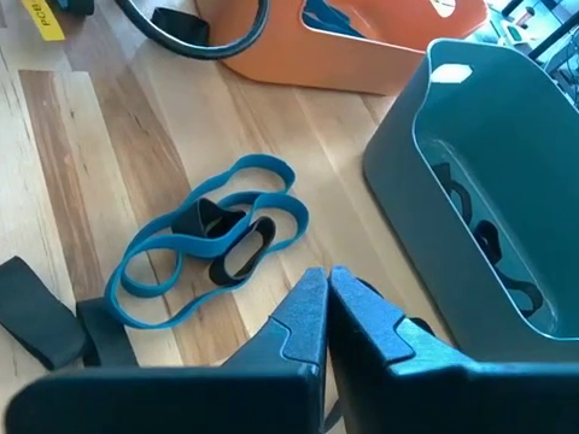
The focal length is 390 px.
What is the range offset of pixel (495, 209) behind pixel (18, 141)?
Answer:
approximately 7.0 in
What is the range offset of pixel (504, 88) behind pixel (36, 179)?
Answer:
approximately 5.7 in
What is the range offset of pixel (12, 80) behind pixel (60, 352)?
Answer:
approximately 3.0 in
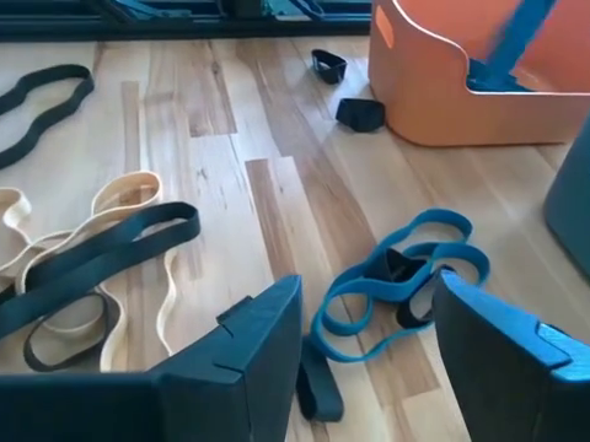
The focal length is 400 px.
What is the range offset of pixel (311, 327) behind pixel (138, 382)?
Answer:
approximately 8.5 in
What is the range offset of pixel (113, 193) behind pixel (14, 310)?
Answer:
approximately 3.4 in
What is the range offset of pixel (22, 198) behind pixel (364, 340)?
Answer:
approximately 1.6 in
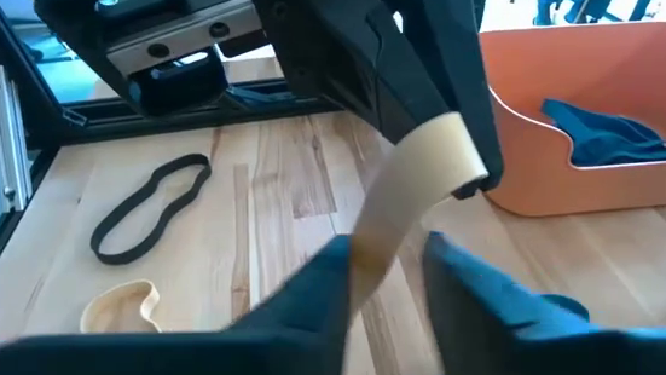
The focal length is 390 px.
What is the range offset of pixel (196, 145) behind pixel (536, 144)?
Answer:
approximately 7.2 in
What is the range offset of pixel (638, 12) behind pixel (371, 211)?
Answer:
approximately 101.1 in
What is the range offset of pixel (127, 1) behind pixel (485, 332)?
Answer:
approximately 2.3 in
